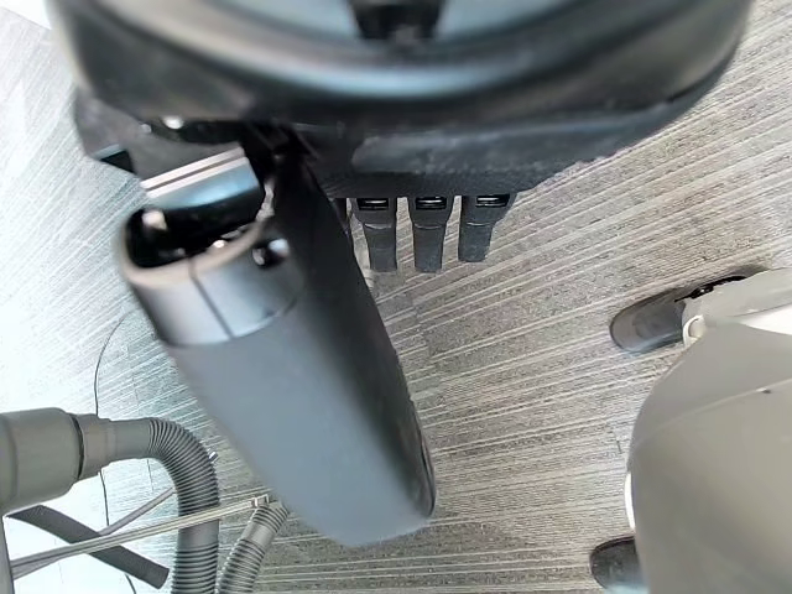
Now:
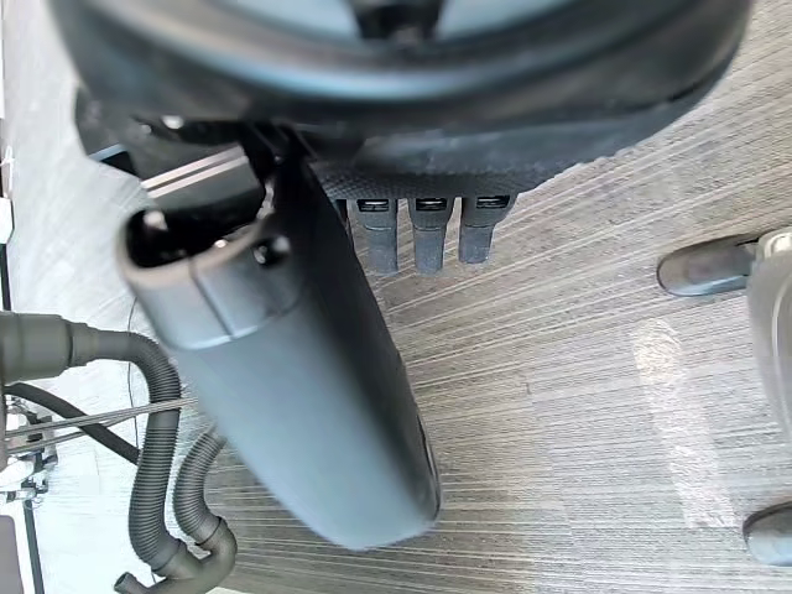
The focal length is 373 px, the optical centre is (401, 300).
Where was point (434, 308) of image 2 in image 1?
[488, 355]
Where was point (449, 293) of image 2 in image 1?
[506, 338]
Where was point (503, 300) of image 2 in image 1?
[572, 344]
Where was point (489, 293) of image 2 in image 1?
[555, 337]
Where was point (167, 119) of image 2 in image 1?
on the gripper
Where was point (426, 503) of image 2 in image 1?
on the gripper
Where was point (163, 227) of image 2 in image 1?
on the gripper
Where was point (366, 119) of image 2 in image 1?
on the gripper
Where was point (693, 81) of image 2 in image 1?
on the gripper
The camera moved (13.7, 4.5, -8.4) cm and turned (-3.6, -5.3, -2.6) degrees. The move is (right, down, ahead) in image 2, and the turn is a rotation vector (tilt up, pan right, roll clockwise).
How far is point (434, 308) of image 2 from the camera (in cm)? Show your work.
Match in image 1: (488, 355)
Lens distortion: small
Without the rotation = (488, 355) rotated by (3.6, 5.3, 2.6) degrees = (522, 337)
Shift in x = 522 − 434 = 88 px
Pixels from centre = 522 − 401 = 121 px
Depth = (focal length × move right − pixels from centre × move ahead) / shift = (373 × 13.7 − 121 × (-8.4)) / 88 = (5110.1 − (-1016.4)) / 88 = 6126.5 / 88 = 69.6 cm
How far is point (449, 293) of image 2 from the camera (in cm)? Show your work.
Match in image 1: (506, 338)
Lens distortion: small
Without the rotation = (506, 338) rotated by (3.6, 5.3, 2.6) degrees = (542, 321)
Shift in x = 542 − 449 = 93 px
Pixels from centre = 542 − 401 = 141 px
Depth = (focal length × move right − pixels from centre × move ahead) / shift = (373 × 13.7 − 141 × (-8.4)) / 93 = (5110.1 − (-1184.4)) / 93 = 6294.5 / 93 = 67.7 cm
